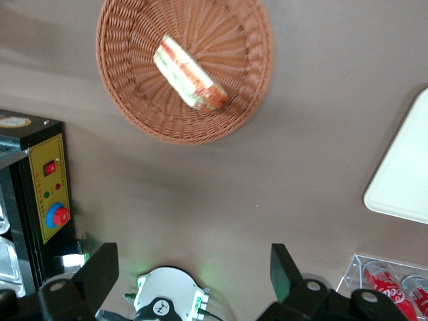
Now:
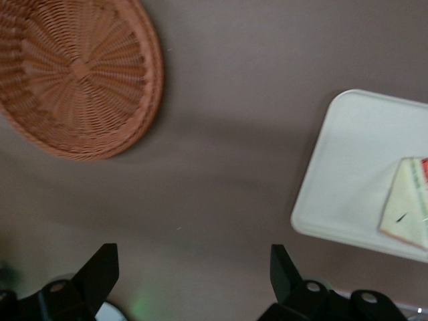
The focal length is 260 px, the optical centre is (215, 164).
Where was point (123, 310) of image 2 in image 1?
[194, 277]
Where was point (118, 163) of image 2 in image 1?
[207, 146]
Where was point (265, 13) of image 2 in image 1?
[370, 10]
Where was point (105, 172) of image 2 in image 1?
[194, 154]
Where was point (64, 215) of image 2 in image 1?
[149, 192]
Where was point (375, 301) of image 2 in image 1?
on the gripper
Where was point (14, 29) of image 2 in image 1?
[127, 22]
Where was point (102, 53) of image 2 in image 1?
[209, 45]
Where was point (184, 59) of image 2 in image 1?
[285, 52]
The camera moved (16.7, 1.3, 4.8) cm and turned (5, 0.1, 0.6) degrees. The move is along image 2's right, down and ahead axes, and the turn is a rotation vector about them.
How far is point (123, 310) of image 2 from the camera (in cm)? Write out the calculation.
Match in image 1: (194, 277)
Lens distortion: small
With the camera's turn undone = (194, 277) rotated by (-5, -0.1, -0.6) degrees = (194, 305)
Shift in x = 194 − 123 = 71 px
Pixels from centre = 194 − 215 = -21 px
Depth = (focal length × move right − pixels from centre × move ahead) / shift = (260 × 16.7 − (-21) × 4.8) / 71 = (4342 − (-100.8)) / 71 = 4442.8 / 71 = 62.6 cm
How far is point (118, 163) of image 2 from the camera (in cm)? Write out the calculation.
Match in image 1: (207, 146)
Lens distortion: small
With the camera's turn undone = (207, 146) rotated by (-5, -0.1, -0.6) degrees = (206, 169)
Shift in x = 206 − 118 = 88 px
Pixels from centre = 206 − 215 = -9 px
Depth = (focal length × move right − pixels from centre × move ahead) / shift = (260 × 16.7 − (-9) × 4.8) / 88 = (4342 − (-43.2)) / 88 = 4385.2 / 88 = 49.8 cm
